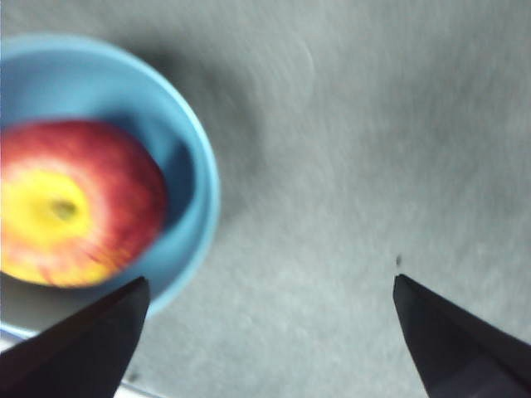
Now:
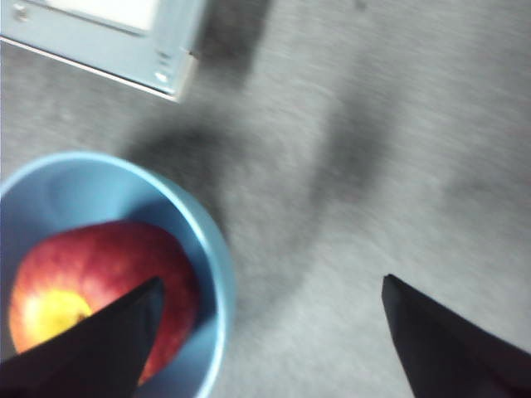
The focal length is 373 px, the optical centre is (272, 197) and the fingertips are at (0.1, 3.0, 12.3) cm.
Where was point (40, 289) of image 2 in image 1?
[22, 169]
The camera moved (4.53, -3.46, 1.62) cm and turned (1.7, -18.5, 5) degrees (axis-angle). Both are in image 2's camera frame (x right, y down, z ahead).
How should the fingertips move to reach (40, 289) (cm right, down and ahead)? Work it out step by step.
In image 1: (22, 169)
Lens distortion: small
With the camera's turn undone = (22, 169) rotated by (-1.7, 18.5, -5) degrees = (169, 197)
Disparity in x = 169 - 40 = 129 px
Pixels from centre = 169 - 272 = -103 px
Depth = (focal length * move right - pixels from centre * move ahead) / disparity = (373 * 4.53 - (-103) * 1.62) / 129 = (1689.69 - (-166.86)) / 129 = 1856.55 / 129 = 14.4 cm
Right of the camera = (x - centre x) * depth / focal length = (40 - 272) * 14.4 / 373 = -9.0 cm
Down from the camera = (y - centre y) * depth / focal length = (289 - 197) * 14.4 / 373 = 3.6 cm
Offset = (right, down, depth) - fingertips = (-9.0, 3.6, 14.4) - (0.1, 3.0, 12.3) = (-9.1, 0.6, 2.1) cm
Between the fingers? no
